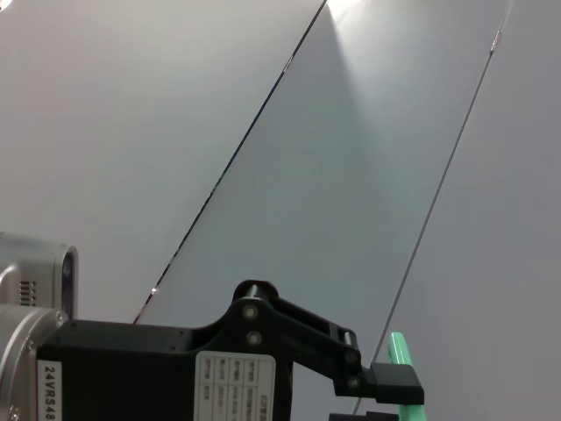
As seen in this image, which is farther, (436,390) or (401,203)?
(401,203)

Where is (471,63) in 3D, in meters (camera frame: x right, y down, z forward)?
(0.275, -0.221, 0.797)

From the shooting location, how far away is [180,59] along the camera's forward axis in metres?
0.888

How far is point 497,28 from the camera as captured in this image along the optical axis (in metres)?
0.814

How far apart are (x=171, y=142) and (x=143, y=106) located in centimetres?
7.2

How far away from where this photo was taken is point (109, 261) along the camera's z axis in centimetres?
80.4

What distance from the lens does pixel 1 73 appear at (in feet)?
2.282

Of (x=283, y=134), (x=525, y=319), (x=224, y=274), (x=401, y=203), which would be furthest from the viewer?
(x=283, y=134)

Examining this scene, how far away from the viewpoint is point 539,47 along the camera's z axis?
0.746 m

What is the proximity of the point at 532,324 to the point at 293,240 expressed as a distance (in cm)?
33.9

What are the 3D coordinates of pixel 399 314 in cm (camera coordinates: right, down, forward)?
(12.9, 11.7, 60.7)

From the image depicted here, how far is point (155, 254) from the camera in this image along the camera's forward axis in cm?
85.8

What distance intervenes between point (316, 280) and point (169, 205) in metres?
0.309

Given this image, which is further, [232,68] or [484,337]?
[232,68]

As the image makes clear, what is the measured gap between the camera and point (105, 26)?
31.35 inches

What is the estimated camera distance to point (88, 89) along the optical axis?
0.778 metres

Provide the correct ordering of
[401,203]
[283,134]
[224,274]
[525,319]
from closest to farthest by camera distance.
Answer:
[525,319]
[401,203]
[224,274]
[283,134]

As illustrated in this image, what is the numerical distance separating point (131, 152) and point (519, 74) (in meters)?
0.574

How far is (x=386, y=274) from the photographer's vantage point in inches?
25.52

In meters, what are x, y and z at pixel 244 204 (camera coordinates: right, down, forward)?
(-0.068, -0.011, 0.870)

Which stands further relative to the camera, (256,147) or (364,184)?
(256,147)

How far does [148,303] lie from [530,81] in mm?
645

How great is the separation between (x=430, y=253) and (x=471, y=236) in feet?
0.163
